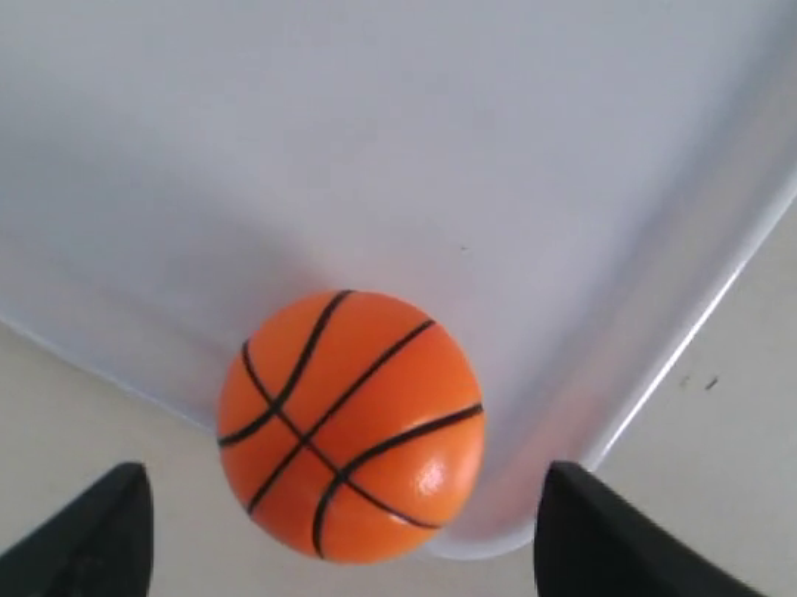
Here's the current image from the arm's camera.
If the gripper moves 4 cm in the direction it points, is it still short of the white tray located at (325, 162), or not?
yep
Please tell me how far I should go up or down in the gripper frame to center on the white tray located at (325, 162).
up by 4.6 cm
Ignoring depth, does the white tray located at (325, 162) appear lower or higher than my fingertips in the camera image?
higher
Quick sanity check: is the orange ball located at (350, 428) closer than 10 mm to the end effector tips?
nope
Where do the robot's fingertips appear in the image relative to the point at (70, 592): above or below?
above
